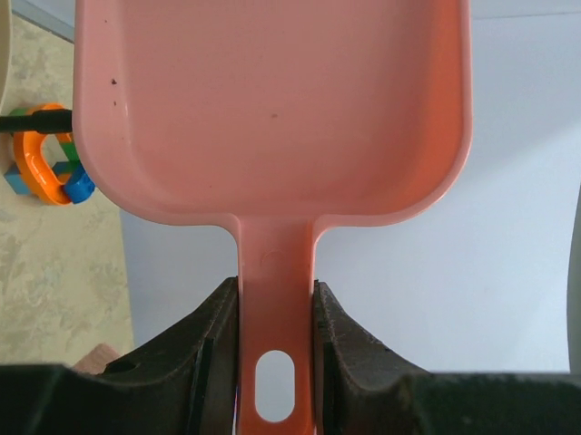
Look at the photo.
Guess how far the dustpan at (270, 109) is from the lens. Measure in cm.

15.3 centimeters

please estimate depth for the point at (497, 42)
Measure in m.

0.708 meters

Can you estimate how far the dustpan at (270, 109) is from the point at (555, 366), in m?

0.959 meters

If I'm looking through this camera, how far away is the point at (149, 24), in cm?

15.3 centimeters

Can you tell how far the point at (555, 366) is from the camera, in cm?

82.2 centimeters

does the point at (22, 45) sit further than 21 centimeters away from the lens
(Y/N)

Y

